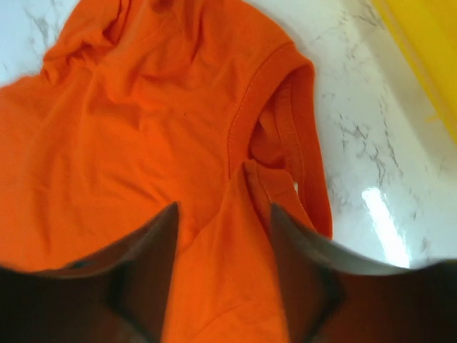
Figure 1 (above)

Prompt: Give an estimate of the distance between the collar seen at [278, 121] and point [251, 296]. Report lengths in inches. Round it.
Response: Approximately 5 inches

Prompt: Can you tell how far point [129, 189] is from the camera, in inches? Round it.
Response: Approximately 10 inches

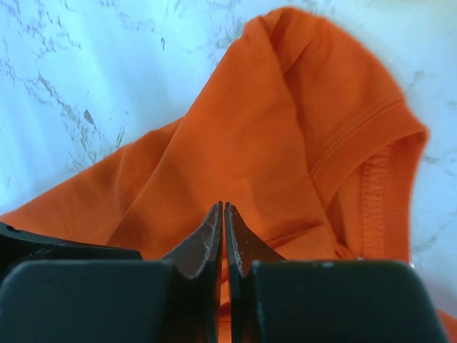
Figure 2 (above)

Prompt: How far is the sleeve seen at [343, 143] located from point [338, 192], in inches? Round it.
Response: Approximately 1 inch

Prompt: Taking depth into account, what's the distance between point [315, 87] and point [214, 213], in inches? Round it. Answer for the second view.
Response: Approximately 4 inches

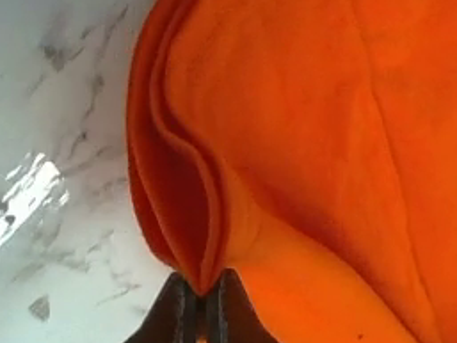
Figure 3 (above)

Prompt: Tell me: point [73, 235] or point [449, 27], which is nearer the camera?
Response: Point [73, 235]

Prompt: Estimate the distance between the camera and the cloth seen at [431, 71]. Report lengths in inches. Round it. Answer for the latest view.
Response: Approximately 10 inches

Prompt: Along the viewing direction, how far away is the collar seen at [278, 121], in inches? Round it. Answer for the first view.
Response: Approximately 8 inches

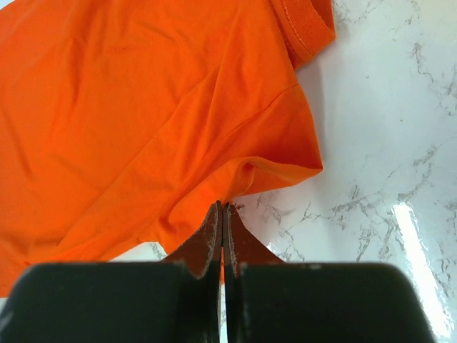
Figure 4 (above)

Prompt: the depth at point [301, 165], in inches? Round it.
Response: Approximately 8 inches

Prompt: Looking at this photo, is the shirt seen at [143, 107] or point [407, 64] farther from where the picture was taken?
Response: The shirt seen at [143, 107]

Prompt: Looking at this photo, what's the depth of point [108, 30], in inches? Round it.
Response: Approximately 12 inches

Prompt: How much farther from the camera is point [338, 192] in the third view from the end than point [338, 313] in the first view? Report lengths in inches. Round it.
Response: 4 inches

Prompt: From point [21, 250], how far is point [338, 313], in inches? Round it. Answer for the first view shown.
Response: Approximately 15 inches

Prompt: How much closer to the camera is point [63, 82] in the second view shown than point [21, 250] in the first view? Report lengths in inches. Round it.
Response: 3 inches

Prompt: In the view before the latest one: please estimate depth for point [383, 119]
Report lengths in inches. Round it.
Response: Approximately 10 inches

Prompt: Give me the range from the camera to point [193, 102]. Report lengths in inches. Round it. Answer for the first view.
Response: Approximately 9 inches

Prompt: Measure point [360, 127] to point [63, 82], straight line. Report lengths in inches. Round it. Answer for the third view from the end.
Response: Approximately 10 inches

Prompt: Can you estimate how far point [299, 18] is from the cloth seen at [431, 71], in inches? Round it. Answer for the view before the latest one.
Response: Approximately 3 inches

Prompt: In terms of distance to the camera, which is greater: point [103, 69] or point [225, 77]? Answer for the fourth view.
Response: Point [103, 69]

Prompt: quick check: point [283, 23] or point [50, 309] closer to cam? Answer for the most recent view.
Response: Point [50, 309]

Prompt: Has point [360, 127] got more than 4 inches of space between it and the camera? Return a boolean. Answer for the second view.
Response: True

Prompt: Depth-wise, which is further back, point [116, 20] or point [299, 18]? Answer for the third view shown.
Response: Point [299, 18]

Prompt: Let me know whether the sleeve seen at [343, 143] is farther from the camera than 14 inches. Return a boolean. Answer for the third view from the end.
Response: False

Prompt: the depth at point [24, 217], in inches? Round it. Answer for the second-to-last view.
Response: Approximately 7 inches

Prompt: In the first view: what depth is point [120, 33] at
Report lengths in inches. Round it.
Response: Approximately 10 inches

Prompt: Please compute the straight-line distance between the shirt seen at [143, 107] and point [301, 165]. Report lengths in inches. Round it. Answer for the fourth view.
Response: Approximately 7 inches

